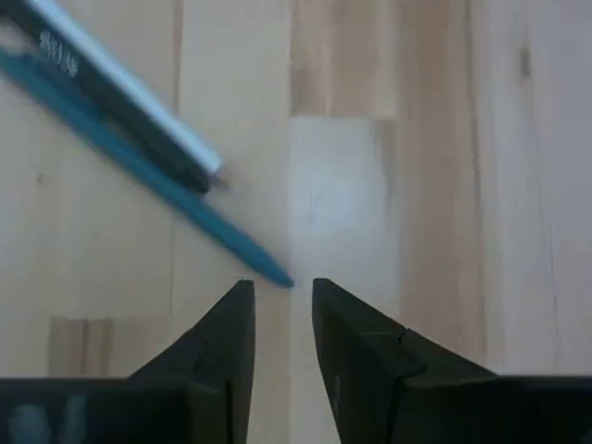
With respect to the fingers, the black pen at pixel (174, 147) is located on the left.
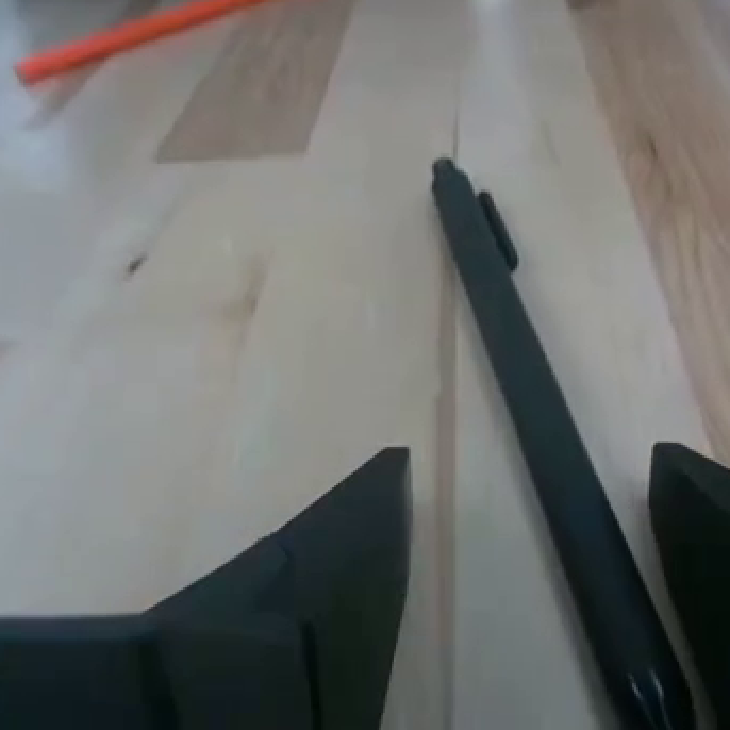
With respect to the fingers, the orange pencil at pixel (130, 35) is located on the left.
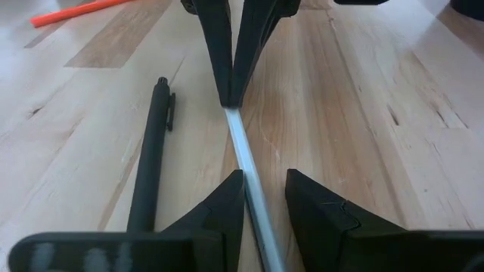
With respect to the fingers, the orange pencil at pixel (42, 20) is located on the left.
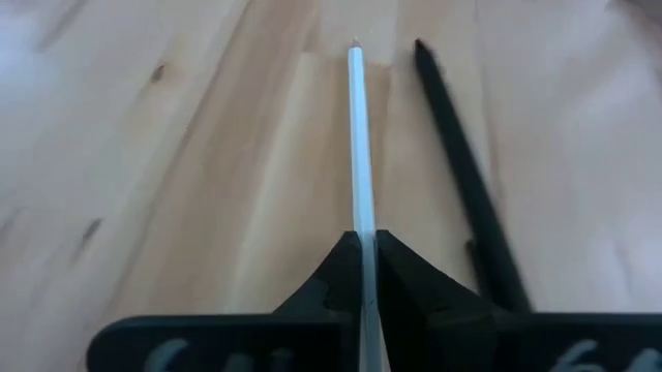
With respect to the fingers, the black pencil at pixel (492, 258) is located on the right.
